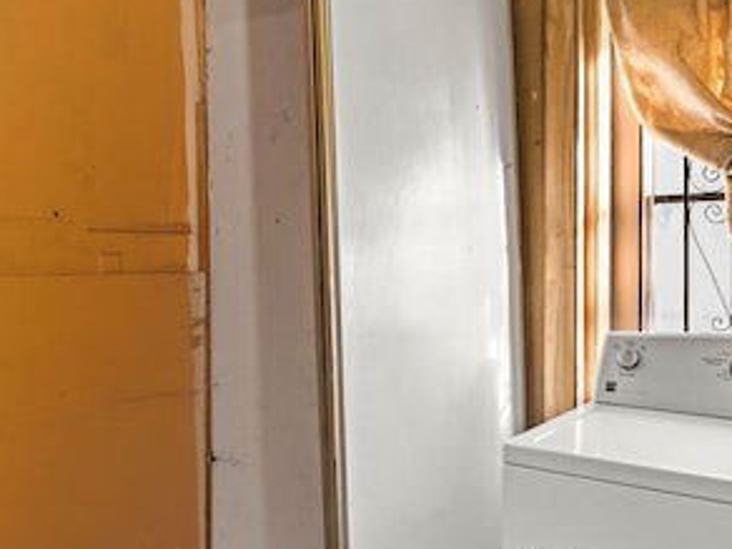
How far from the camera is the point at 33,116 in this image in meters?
1.44

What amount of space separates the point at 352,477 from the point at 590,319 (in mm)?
960

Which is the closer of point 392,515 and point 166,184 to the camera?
point 392,515

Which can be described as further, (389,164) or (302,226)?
(302,226)

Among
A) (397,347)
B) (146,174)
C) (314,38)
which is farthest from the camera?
(146,174)

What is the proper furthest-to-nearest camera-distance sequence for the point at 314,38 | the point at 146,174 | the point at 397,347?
the point at 146,174, the point at 397,347, the point at 314,38

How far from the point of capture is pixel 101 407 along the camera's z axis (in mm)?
1559

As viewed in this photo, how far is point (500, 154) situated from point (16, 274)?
1.14 m

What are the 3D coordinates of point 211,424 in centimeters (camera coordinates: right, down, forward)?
(-38, 37, 180)

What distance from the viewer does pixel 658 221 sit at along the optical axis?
6.25 feet

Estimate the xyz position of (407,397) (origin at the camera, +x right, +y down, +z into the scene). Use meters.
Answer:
(0.08, 0.24, 1.39)

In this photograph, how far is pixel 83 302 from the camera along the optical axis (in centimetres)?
152

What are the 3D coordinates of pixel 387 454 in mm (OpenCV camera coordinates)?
(43, 335, 1328)

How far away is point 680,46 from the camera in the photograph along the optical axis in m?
1.73

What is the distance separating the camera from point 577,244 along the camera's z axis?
6.12 ft

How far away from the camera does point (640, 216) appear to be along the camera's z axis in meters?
1.92

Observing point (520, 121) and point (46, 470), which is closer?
point (46, 470)

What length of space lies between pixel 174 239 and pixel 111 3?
541 mm

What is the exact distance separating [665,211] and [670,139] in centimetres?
23

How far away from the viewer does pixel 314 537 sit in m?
1.67

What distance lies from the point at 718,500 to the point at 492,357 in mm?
720

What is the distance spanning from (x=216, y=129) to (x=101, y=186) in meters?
0.33

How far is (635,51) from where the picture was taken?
1786 millimetres
